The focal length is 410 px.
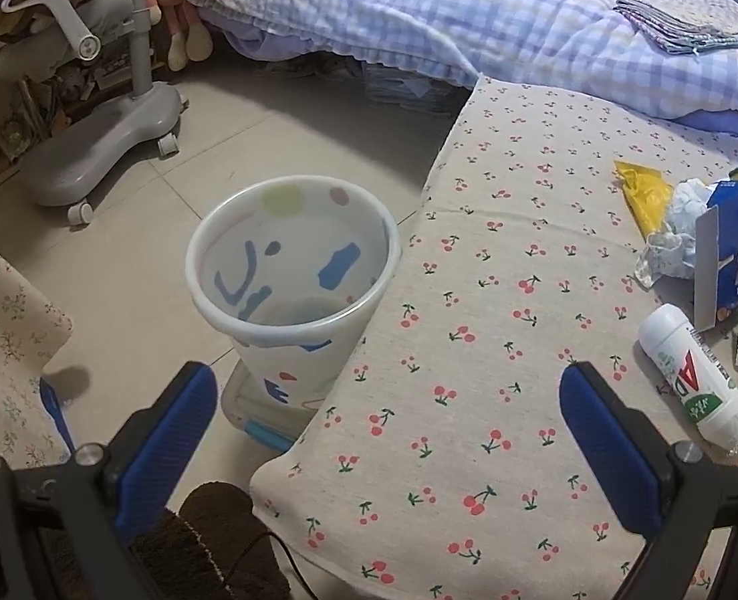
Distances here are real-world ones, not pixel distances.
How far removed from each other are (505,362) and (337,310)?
0.924ft

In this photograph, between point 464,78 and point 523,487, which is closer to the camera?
point 523,487

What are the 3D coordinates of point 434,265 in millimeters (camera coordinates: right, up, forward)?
(49, 26, 308)

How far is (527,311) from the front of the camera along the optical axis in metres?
0.268

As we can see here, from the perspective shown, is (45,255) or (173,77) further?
(173,77)

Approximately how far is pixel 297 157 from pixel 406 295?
2.494ft

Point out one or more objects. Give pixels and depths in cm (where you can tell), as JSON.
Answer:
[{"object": "grey wheeled chair", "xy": [105, 141], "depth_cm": 88.2}, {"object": "brown fuzzy cushion", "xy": [204, 586]}, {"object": "white patterned trash bin", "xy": [291, 271], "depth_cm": 47.4}, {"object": "bed", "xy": [471, 3], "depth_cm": 57.0}]

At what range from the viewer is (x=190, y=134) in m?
1.057

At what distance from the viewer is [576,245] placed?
301mm

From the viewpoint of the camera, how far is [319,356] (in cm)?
31.7

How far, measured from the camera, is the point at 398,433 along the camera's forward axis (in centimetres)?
22.8

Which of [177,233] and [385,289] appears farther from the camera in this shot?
[177,233]

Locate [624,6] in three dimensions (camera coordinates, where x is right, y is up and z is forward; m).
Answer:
(0.413, 0.461, 0.439)

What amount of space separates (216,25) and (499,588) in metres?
1.581

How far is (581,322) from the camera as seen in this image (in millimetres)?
258

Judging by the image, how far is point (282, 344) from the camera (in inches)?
11.29

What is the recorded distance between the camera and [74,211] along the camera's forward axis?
803mm

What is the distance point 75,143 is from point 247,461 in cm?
100.7
